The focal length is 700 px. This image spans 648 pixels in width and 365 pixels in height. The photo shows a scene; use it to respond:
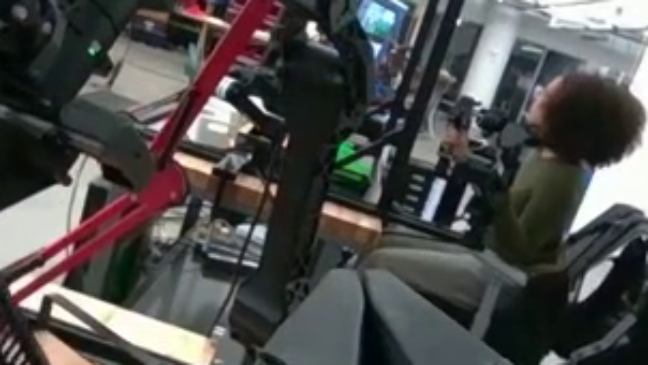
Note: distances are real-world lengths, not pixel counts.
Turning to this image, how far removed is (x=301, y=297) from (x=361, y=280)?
602 mm

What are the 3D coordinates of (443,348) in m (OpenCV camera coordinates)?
(0.013, 0.018, 0.076)

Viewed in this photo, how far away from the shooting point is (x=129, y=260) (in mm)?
2423

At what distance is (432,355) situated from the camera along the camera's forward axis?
0.07 meters

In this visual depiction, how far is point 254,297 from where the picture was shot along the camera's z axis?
70.6 centimetres

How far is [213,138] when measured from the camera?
1.85 meters

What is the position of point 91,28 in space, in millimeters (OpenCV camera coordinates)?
(-124, -82, 368)

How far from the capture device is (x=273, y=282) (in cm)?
69.0

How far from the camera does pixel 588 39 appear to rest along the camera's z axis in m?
4.85

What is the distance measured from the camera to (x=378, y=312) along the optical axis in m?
0.09

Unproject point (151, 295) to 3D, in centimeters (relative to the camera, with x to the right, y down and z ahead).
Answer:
(-67.6, 44.1, 270.3)

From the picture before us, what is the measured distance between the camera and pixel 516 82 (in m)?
5.04

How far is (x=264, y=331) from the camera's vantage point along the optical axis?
0.71 metres
